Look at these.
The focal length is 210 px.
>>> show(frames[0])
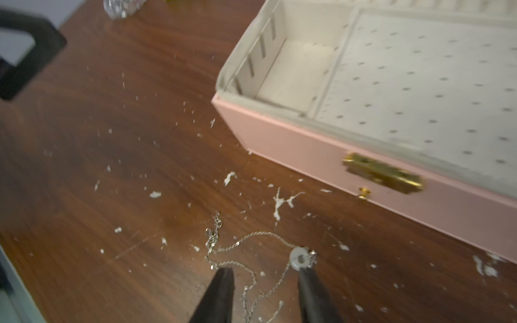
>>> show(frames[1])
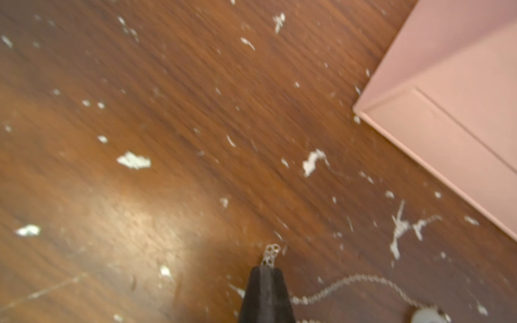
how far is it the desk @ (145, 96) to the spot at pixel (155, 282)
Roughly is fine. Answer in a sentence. As the crow flies, the desk @ (145, 96) to the spot at pixel (155, 282) is 3 in.
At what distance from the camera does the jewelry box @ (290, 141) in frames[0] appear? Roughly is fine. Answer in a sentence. The distance from the camera to the jewelry box @ (290, 141) in frames[0] comes out to 6 in.
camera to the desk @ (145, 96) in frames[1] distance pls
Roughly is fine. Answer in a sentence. The desk @ (145, 96) in frames[1] appears at a camera distance of 4 in.
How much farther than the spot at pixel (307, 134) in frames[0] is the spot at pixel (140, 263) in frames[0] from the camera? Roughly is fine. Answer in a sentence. The depth offset of the spot at pixel (140, 263) in frames[0] relative to the spot at pixel (307, 134) in frames[0] is 3 in.
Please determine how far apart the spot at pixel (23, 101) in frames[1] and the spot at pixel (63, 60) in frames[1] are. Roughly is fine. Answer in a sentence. The estimated distance from the spot at pixel (63, 60) in frames[1] to the spot at pixel (23, 101) in frames[1] is 1 in.
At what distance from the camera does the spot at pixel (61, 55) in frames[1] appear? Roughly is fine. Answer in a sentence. The distance from the camera to the spot at pixel (61, 55) in frames[1] comes out to 4 in.
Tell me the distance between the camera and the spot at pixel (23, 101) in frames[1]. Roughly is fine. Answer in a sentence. The depth at the spot at pixel (23, 101) in frames[1] is 4 in.
